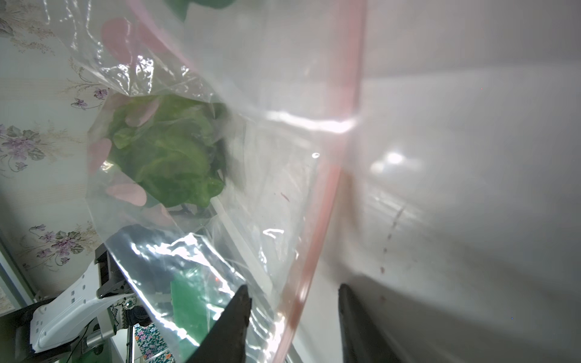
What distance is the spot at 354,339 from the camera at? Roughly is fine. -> 7cm
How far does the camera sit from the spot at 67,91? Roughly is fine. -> 44cm
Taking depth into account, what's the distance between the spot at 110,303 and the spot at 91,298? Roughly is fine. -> 4cm
